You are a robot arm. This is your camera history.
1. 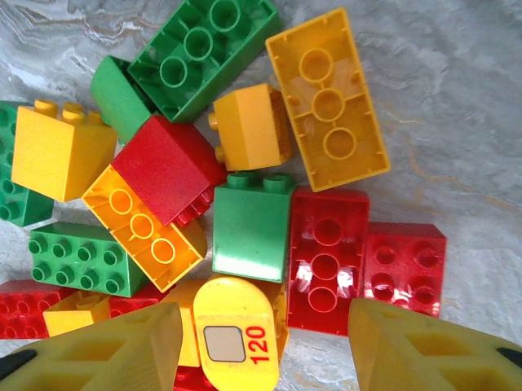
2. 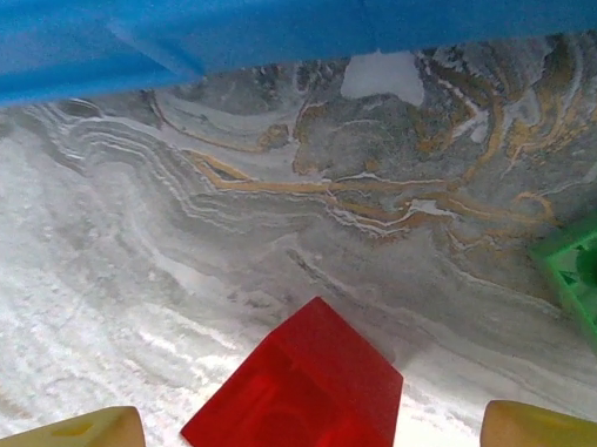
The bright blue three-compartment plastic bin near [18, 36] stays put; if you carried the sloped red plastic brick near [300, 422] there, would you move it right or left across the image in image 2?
Left
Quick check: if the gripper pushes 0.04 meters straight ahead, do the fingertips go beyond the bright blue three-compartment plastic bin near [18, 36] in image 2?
Yes
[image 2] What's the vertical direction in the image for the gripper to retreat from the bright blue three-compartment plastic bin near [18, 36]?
Down
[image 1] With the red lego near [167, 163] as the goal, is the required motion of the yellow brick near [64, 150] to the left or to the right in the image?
Right
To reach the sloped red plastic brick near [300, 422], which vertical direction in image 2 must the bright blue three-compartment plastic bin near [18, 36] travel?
Down
